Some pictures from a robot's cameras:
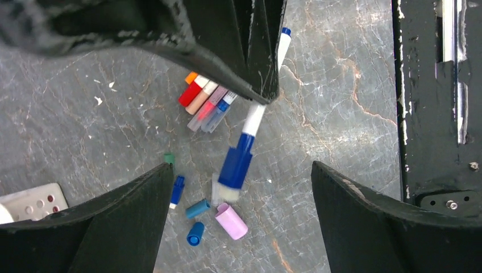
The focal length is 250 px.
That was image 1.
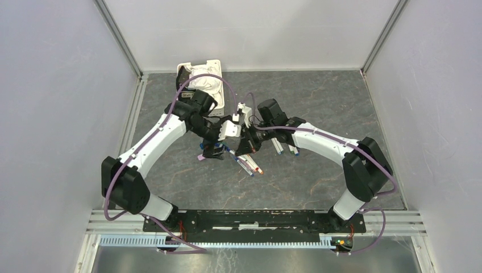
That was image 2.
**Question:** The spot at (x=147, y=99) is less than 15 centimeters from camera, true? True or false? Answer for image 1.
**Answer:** false

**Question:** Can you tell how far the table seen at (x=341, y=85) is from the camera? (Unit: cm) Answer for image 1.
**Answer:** around 28.5 centimeters

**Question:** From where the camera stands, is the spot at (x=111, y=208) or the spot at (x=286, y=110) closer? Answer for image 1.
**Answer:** the spot at (x=111, y=208)

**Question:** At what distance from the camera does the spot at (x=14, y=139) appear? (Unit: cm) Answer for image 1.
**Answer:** around 30.0 centimeters

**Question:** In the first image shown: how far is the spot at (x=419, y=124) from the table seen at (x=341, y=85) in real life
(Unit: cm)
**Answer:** around 10.5 centimeters

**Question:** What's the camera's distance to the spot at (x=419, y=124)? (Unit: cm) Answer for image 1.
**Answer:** around 29.0 centimeters

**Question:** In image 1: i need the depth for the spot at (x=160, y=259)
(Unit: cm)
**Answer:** around 32.4 centimeters

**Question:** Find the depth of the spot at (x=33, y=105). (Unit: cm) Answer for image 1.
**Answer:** around 29.3 centimeters

